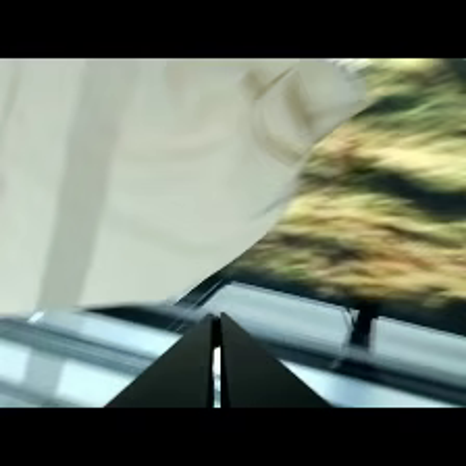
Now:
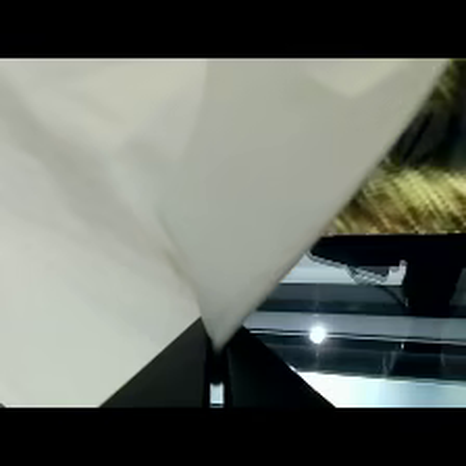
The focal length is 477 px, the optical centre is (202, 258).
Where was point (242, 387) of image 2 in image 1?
on the gripper
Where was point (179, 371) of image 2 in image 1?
on the gripper
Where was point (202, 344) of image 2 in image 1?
on the gripper
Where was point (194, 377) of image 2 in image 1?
on the gripper
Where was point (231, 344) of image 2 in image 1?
on the gripper
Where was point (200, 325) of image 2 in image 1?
on the gripper
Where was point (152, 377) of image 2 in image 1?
on the gripper
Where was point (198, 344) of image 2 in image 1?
on the gripper
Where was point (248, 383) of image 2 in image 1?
on the gripper
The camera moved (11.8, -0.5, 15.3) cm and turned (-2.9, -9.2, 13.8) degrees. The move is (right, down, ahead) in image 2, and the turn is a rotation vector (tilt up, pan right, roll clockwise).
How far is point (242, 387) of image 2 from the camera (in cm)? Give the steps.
Same point in image 1: it moves with the camera, so can't triangulate
Depth by eye ≈ 11.5 cm
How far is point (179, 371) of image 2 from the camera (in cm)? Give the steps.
Same point in image 1: it moves with the camera, so can't triangulate
Depth by eye ≈ 11.5 cm
